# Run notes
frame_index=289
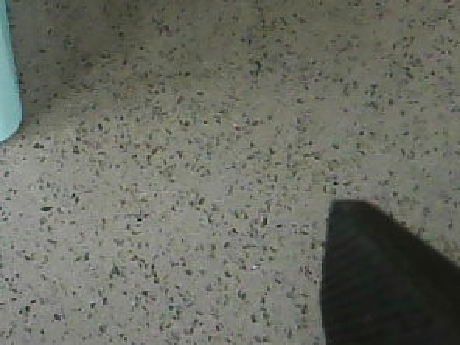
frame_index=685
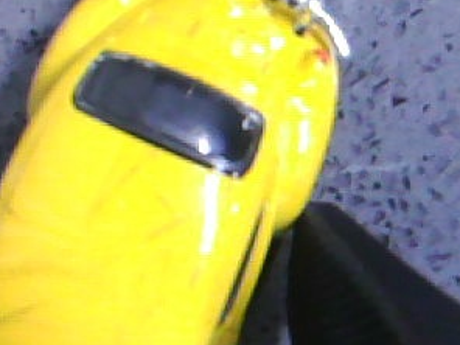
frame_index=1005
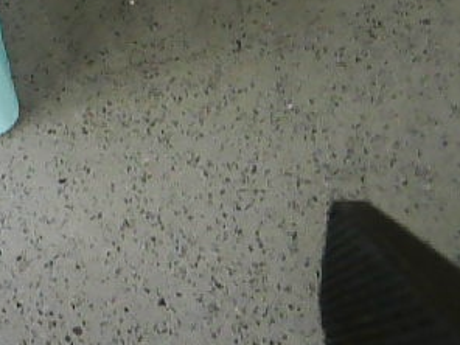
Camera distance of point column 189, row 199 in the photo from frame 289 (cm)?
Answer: 30.9 cm.
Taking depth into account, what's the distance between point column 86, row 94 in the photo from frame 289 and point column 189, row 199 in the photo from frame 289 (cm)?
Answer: 6.6 cm.
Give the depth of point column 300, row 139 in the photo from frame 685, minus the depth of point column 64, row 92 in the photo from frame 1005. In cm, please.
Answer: -25.2 cm.
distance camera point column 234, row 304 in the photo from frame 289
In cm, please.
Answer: 29.4 cm.
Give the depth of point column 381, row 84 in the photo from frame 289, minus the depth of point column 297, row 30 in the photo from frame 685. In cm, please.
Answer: 22.0 cm.
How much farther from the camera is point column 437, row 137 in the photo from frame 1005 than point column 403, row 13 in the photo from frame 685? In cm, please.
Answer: 20.7 cm.
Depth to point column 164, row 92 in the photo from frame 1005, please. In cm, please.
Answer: 36.4 cm.
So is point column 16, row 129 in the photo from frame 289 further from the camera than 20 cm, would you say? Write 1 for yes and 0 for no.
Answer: 1
